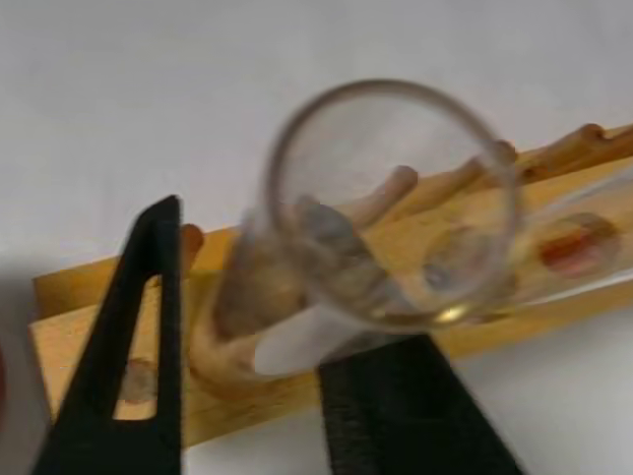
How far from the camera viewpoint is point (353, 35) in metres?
0.282

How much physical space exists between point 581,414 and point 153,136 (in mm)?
188

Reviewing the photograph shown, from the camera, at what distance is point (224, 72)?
262mm

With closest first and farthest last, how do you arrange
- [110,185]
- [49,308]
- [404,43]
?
[49,308]
[110,185]
[404,43]

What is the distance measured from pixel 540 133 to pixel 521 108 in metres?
0.013

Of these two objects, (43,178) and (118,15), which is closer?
(43,178)

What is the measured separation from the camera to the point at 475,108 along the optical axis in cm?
28.6

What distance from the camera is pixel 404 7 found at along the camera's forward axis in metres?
0.293

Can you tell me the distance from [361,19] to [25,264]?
0.171 metres

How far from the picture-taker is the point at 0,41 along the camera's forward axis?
242mm

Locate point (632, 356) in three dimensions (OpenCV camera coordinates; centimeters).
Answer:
(11.6, 4.5, 27.4)

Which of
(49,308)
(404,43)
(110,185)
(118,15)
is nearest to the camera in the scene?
(49,308)

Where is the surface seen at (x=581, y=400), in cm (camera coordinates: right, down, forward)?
(9.4, 5.9, 26.2)

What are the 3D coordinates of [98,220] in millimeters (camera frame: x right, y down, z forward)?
(-80, -6, 230)

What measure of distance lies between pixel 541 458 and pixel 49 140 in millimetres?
213

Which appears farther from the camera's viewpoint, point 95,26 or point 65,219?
point 95,26

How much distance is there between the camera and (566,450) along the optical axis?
10.01 inches

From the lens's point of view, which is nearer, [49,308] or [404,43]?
[49,308]

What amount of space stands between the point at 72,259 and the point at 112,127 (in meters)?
0.055

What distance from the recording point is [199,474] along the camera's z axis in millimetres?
216

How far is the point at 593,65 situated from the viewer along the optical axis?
309mm

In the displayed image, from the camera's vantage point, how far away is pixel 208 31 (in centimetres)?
26.6

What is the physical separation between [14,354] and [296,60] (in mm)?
159
